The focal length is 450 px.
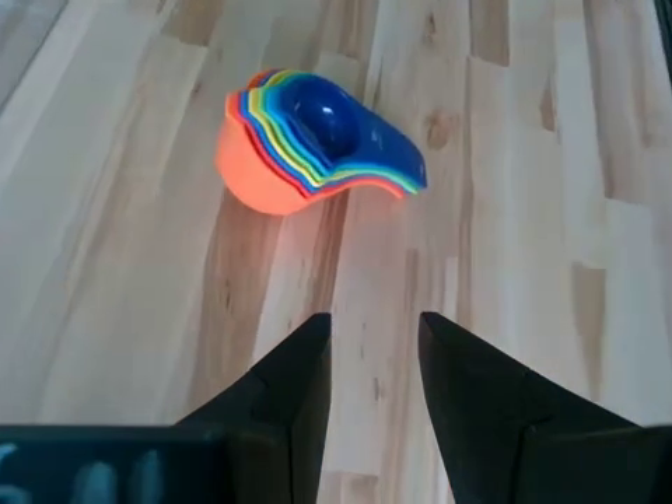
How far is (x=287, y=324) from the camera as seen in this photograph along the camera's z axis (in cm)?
29.4

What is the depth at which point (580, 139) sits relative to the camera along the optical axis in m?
0.410

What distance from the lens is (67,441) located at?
0.114 feet

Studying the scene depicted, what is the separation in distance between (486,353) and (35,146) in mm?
334

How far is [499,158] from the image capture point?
1.252 ft

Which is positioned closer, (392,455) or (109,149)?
(392,455)

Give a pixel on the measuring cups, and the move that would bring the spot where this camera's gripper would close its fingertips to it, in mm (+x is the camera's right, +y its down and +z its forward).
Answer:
[307, 140], offset (-27, -82, 145)

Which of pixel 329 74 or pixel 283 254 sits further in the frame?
pixel 329 74

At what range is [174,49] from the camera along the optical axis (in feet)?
1.181

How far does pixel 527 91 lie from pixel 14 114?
41.7 centimetres

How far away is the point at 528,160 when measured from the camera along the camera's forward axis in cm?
38.8

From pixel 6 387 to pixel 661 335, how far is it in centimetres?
44.5

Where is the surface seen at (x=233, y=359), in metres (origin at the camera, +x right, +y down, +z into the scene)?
(-0.063, 0.066, 0.279)

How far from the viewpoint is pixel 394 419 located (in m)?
0.284

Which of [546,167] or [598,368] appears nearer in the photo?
[598,368]

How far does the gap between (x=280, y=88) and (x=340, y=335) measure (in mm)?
156

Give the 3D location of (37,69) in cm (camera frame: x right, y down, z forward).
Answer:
(-21.7, -13.3, 32.9)

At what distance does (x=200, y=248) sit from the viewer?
0.302 metres
